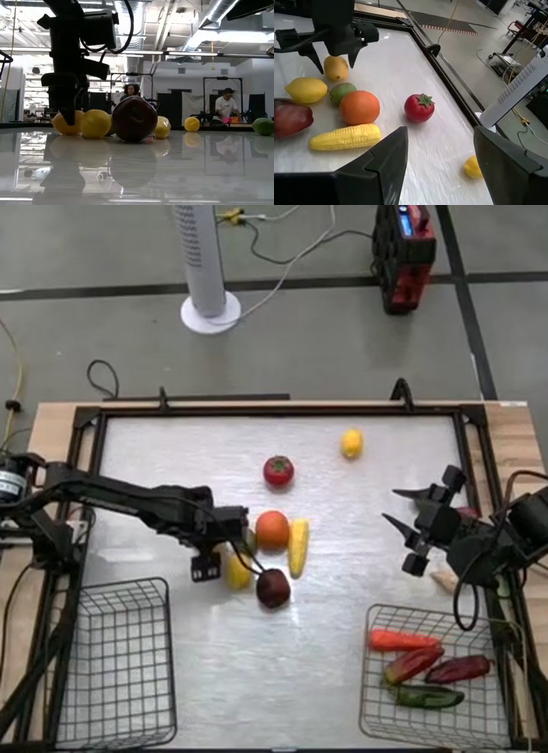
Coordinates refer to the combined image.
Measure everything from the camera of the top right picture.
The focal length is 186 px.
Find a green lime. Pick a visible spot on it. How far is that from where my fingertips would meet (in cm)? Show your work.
Where the fingertips would meet: pixel (442, 134), depth ≈ 10.9 cm
Green lime: pixel (342, 93), depth ≈ 38.0 cm
Forward = object depth - fingertip depth = 38.0 - 10.9 = 27.1 cm
Right of the fingertips ≈ -17.9 cm
Down from the fingertips ≈ -3.9 cm
Straight-line distance = √(forward² + right² + down²) = √(27.1² + (-17.9)² + (-3.9)²) = 32.7 cm
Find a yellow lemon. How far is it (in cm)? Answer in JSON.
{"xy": [306, 90], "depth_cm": 34.7}
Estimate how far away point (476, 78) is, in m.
2.648
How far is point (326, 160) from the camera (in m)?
0.326
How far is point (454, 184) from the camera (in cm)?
39.5
